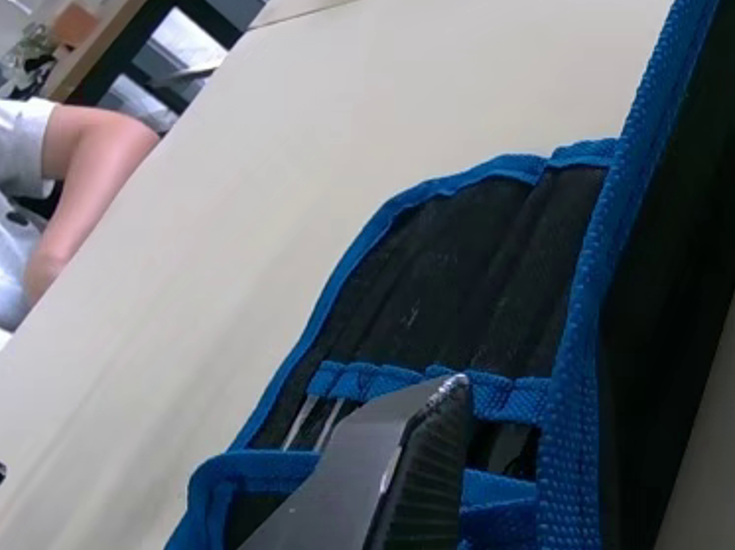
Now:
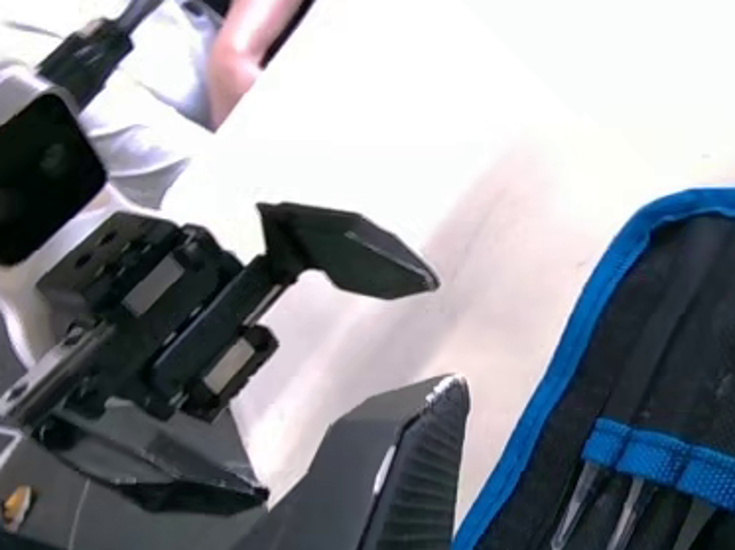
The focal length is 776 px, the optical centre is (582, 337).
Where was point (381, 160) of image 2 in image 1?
[129, 362]
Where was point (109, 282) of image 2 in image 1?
out of view
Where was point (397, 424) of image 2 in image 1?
on the gripper
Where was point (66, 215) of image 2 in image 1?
out of view
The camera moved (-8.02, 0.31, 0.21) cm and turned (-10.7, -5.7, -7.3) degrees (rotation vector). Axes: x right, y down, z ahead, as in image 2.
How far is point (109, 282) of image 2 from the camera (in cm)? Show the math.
In image 1: out of view, so can't triangulate
Estimated depth ≈ 22.5 cm
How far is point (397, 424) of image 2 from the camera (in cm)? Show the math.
In image 1: it moves with the camera, so can't triangulate
Estimated depth ≈ 7.9 cm
